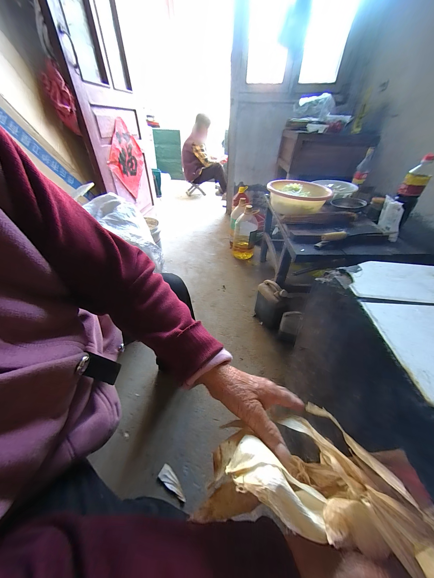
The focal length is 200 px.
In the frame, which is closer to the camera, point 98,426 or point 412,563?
point 412,563

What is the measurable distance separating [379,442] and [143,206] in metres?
2.22

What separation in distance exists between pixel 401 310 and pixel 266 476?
0.748ft

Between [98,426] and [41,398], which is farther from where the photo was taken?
[98,426]

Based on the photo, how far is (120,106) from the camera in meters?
1.55

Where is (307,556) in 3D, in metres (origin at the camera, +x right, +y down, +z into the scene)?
(0.084, 0.248, 0.184)

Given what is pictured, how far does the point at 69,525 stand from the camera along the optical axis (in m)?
0.17

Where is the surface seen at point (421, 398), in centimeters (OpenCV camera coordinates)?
(16.1, 8.7, 15.6)

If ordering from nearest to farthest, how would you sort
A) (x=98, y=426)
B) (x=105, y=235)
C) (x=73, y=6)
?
(x=105, y=235), (x=98, y=426), (x=73, y=6)

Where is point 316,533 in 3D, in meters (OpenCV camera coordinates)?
(0.084, 0.208, 0.168)

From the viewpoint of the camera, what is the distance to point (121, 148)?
1.57 metres

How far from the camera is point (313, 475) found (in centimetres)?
22.8

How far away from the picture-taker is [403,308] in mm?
234

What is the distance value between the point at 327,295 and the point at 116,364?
13.82 inches

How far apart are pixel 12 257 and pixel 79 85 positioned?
5.332 feet

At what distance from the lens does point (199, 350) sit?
0.24 metres

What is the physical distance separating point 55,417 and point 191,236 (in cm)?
176.8

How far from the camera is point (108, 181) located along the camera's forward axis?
1400 mm

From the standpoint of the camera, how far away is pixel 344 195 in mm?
1017

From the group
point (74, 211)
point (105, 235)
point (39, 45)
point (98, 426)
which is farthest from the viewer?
point (39, 45)

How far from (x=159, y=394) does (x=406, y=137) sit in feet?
5.75

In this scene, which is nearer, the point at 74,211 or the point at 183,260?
the point at 74,211

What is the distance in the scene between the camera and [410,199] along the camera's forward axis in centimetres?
82.5
